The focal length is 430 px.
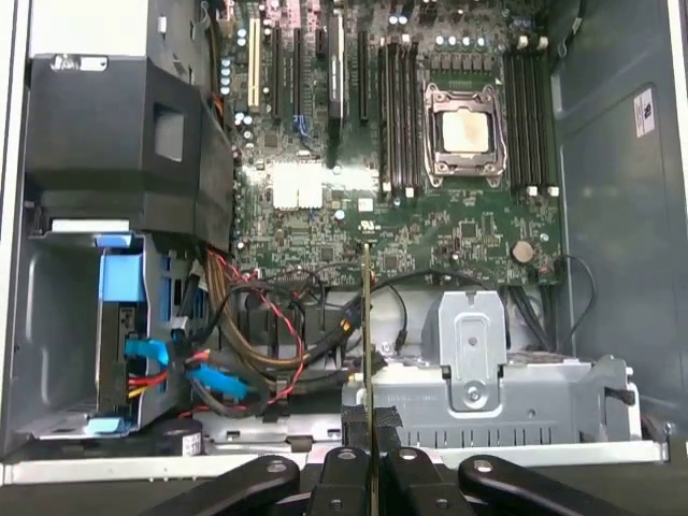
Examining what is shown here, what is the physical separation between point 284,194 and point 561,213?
0.26m

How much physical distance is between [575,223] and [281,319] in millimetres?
278

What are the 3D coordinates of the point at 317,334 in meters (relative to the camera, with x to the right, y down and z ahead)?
(-0.018, 0.051, 0.307)

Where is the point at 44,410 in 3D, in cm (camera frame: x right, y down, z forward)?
(-18.6, 9.1, 26.3)

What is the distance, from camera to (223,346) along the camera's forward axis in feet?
0.98

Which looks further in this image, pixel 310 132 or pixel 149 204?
pixel 310 132

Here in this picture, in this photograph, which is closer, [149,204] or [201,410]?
[149,204]

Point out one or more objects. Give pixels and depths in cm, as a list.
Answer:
- metal drive cage [473, 344]: 30.5 cm
- motherboard [430, 215]: 39.8 cm

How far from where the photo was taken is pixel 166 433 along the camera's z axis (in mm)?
252

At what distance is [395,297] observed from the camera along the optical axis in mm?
398

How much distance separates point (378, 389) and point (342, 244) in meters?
0.14

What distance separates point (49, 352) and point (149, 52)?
0.20 metres

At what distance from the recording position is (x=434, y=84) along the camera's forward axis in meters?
0.41

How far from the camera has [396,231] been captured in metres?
0.40

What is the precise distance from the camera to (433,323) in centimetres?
31.8

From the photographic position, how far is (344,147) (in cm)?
40.0

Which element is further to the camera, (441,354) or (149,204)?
(441,354)

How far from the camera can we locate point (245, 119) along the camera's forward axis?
389mm
